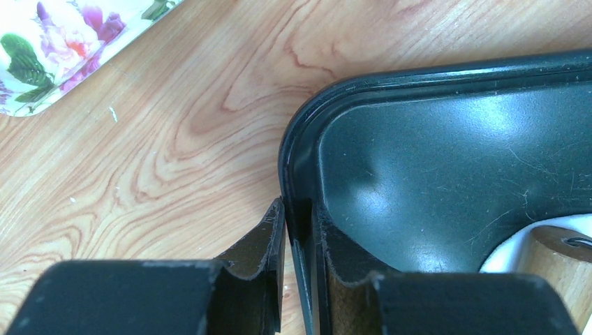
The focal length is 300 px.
From the hand's current position, the black tray seen at 434,156 is to the right.
To bring the tool in line with the small rolling pin, nudge it right.
The axial distance from the jaws to the black tray seen at 434,156 is 1.5 centimeters.
Seen from the camera, the small rolling pin lies at a depth of 12.8 centimeters.
